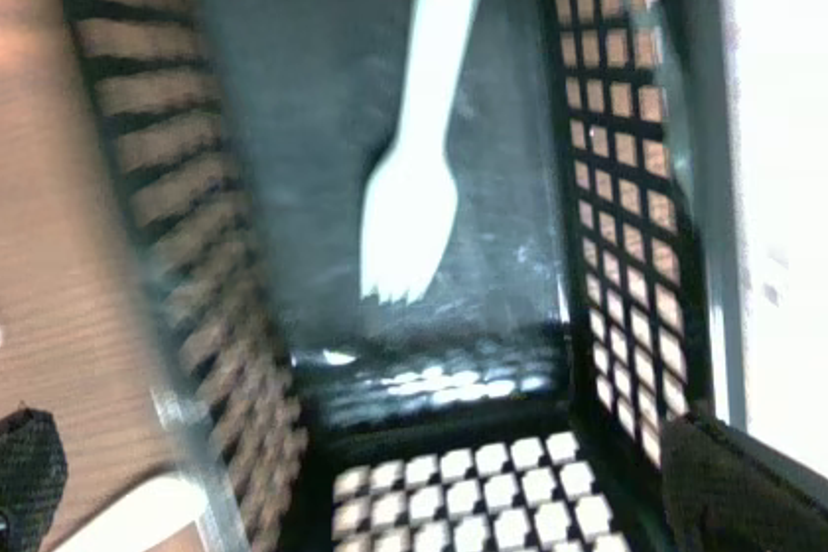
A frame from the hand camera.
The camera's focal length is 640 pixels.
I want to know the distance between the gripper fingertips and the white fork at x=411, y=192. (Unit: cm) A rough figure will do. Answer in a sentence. The Euclidean distance from the gripper fingertips to the white fork at x=411, y=192 is 14 cm.
